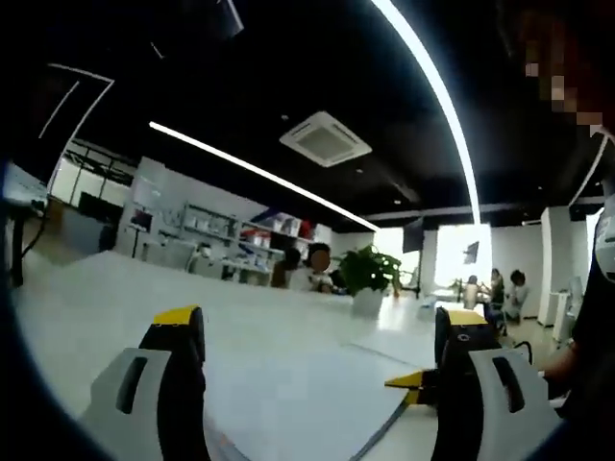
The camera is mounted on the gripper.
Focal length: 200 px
Nearer to camera: the surface at <395, 350>, or the surface at <483, 189>?
the surface at <395, 350>
quick check: the surface at <356, 231> or the potted plant at <368, 274> closer to cam?
the potted plant at <368, 274>
How far away does the surface at <454, 200> sit from the point where this was shot, in m?
3.91 meters
Does the surface at <399, 65> appear closer to the camera than the surface at <409, 102> in this picture?
yep
How far is the potted plant at <368, 274> from the surface at <323, 258>, in m?
1.11 meters
Camera-to-surface at <323, 258> range, in m?
1.96 meters
Estimate the distance that separates the surface at <395, 350> and the surface at <399, 65>. Give it in m.
2.12 meters
Give an estimate of the distance between the surface at <454, 200> and the surface at <483, 189>. Give it in m.
0.85 meters
